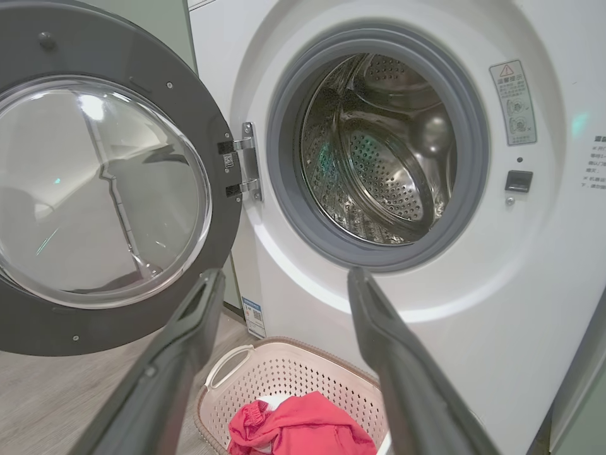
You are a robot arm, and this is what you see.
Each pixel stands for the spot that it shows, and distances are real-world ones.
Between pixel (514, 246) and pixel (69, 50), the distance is 57 centimetres.
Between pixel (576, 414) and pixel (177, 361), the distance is 54 centimetres.
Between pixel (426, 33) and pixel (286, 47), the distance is 20 centimetres.
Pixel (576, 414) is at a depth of 39 centimetres.
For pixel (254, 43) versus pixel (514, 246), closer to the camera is pixel (514, 246).
